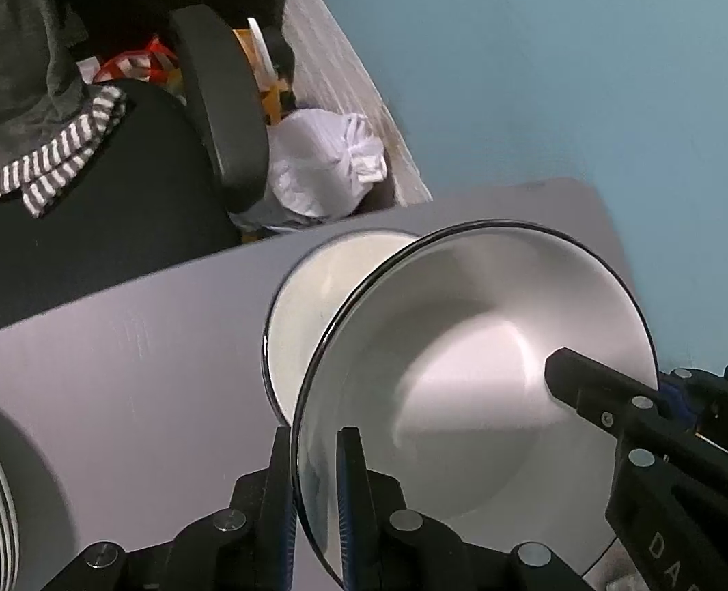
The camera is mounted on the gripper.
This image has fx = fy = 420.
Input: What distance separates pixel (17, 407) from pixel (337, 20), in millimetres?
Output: approximately 771 mm
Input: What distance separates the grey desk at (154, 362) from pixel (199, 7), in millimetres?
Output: approximately 411 mm
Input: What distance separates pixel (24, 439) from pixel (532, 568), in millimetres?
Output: approximately 273 mm
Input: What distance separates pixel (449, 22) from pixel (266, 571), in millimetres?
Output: approximately 540 mm
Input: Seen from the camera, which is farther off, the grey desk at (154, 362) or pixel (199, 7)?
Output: pixel (199, 7)
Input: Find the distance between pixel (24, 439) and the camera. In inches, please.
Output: approximately 7.3 in
